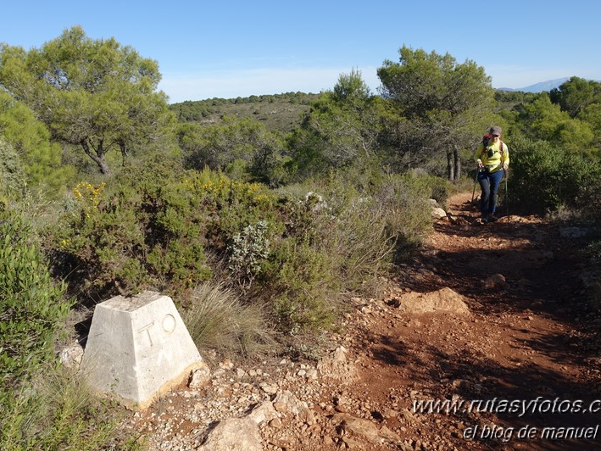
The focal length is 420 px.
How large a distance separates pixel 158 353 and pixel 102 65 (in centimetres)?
1871

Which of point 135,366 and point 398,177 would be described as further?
point 398,177

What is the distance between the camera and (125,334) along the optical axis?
324 cm

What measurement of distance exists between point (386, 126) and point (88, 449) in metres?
18.4

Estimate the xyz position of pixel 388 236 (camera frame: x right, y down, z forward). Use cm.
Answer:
(144, 17, 683)

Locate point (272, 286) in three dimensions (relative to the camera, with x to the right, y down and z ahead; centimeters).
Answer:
(-28, 63, 432)

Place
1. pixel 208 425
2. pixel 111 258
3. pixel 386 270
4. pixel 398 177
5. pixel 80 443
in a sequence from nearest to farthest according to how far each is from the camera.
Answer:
pixel 80 443 < pixel 208 425 < pixel 111 258 < pixel 386 270 < pixel 398 177

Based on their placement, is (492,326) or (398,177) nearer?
(492,326)

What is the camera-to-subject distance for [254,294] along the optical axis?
4.46 meters

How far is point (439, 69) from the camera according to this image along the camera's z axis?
19647mm

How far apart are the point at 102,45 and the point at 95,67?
104 cm

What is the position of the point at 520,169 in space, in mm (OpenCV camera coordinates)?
(5907, -1509, 11064)

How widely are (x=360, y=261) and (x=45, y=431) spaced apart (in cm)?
381

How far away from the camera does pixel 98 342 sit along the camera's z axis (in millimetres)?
3341

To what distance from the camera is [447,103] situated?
65.2 ft

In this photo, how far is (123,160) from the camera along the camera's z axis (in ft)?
62.6

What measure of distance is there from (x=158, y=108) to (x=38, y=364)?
60.1 feet

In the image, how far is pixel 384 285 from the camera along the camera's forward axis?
5603 mm

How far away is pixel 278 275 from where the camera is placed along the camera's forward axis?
4206 mm

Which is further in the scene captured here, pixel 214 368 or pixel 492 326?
pixel 492 326

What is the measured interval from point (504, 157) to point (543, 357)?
167 inches

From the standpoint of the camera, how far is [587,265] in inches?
231

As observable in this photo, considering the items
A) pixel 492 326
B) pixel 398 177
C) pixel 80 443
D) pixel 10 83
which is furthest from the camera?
pixel 10 83
